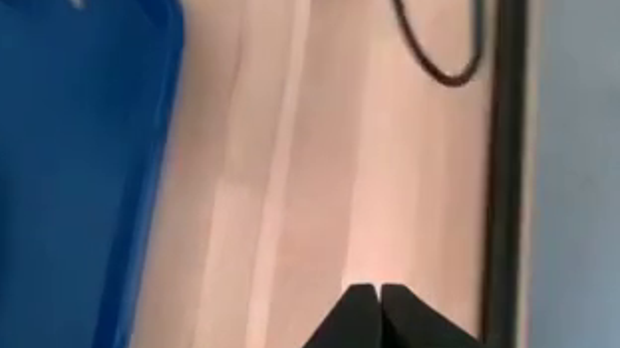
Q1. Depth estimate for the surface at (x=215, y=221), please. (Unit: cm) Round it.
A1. ~43 cm.

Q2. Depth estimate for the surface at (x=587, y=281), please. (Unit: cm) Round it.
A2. ~131 cm.

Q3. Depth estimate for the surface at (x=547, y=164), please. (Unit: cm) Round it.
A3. ~137 cm.

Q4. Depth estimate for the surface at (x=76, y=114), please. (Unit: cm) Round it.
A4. ~42 cm.

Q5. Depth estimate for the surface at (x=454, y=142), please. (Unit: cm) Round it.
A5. ~48 cm.

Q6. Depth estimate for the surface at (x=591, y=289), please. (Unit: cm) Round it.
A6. ~131 cm.

